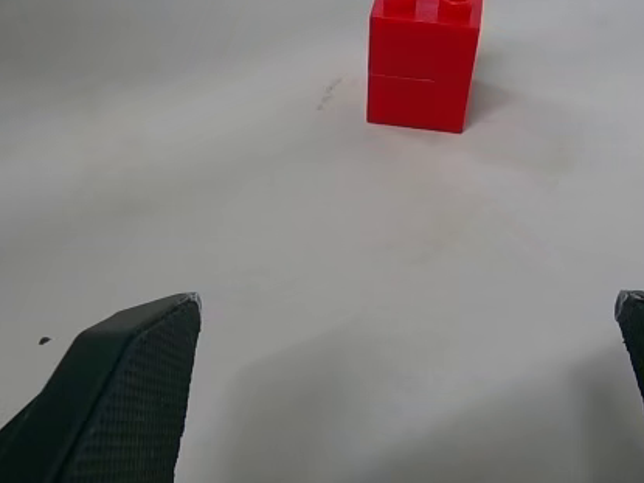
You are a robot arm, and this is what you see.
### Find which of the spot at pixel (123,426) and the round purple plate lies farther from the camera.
I can't find the round purple plate in this picture.

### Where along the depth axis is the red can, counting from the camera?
I'd need a view that shows the red can, and this one doesn't.

